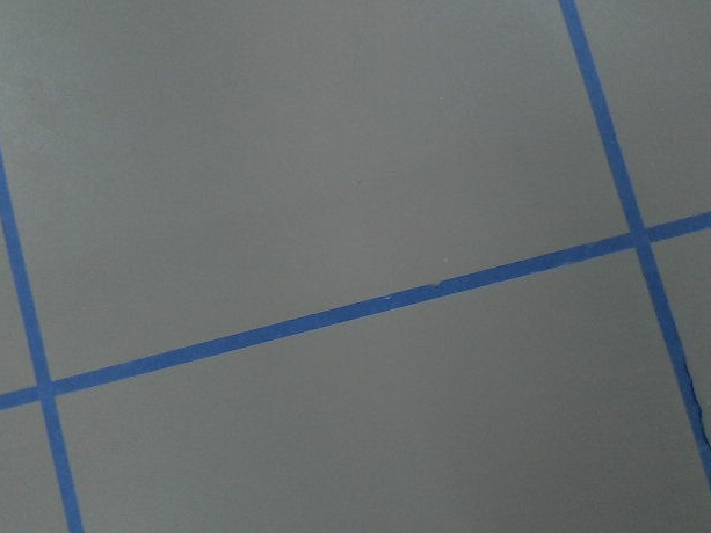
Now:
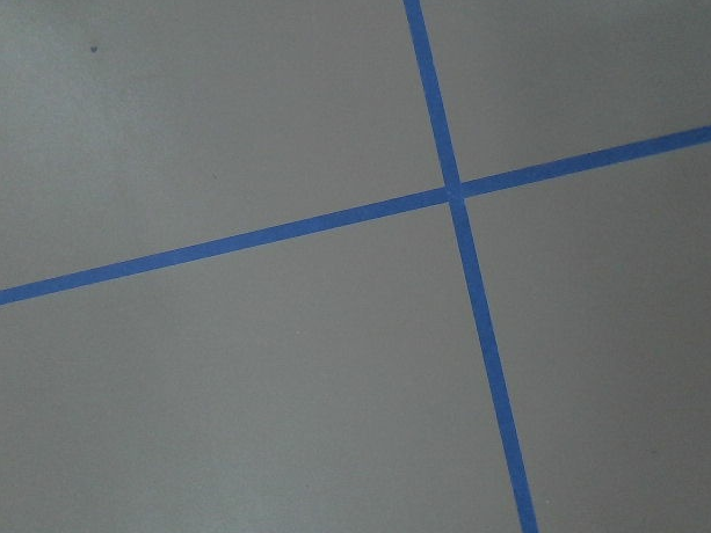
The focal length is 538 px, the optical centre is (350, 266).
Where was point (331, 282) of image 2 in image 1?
out of view
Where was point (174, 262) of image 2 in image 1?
out of view
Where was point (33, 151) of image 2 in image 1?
out of view
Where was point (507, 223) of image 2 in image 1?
[100, 416]
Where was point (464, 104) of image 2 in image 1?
[60, 304]
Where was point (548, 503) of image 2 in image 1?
out of view
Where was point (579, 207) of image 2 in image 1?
[165, 400]
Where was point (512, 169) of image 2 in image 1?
[104, 365]
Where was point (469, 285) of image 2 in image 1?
[66, 477]
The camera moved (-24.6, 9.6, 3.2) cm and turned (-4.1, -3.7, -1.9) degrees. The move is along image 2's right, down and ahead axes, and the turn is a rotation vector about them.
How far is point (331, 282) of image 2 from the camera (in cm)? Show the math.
Same point in image 1: out of view, so can't triangulate
Depth by eye ≈ 35.5 cm
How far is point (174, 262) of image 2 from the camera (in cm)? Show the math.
Same point in image 1: out of view, so can't triangulate
Depth by eye ≈ 36.7 cm
